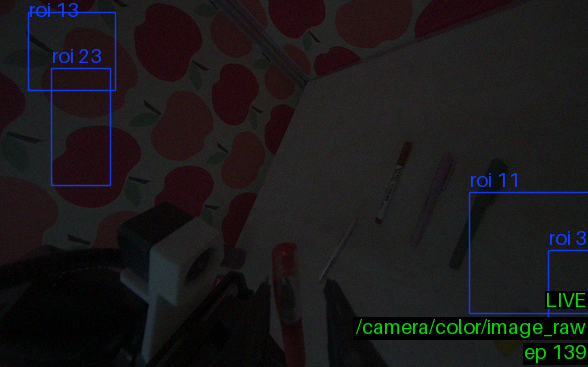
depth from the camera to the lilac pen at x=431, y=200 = 11.5 inches.
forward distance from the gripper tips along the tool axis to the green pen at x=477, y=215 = 5.4 inches.
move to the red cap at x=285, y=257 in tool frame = 0.1 inches to the left; 0.9 inches up; 0.0 inches back.
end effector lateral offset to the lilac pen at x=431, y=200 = 7.6 inches to the right.
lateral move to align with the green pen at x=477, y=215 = 8.7 inches to the right.
